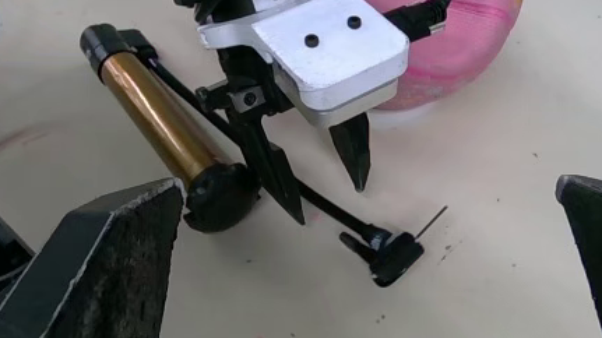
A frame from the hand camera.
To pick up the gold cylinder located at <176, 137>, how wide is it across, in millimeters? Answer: 28 mm
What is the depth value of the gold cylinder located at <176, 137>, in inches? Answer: 12.4 in
